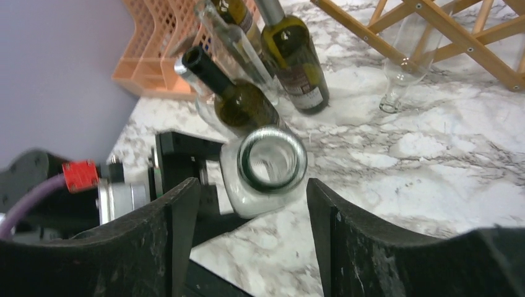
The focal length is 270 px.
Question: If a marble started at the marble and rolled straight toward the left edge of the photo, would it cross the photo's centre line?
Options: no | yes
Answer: yes

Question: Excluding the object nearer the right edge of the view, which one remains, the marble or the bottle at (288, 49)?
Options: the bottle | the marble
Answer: the bottle

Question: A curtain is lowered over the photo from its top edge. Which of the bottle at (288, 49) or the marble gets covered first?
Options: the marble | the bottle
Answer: the bottle

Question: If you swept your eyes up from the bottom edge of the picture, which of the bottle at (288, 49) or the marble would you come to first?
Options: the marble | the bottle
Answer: the marble

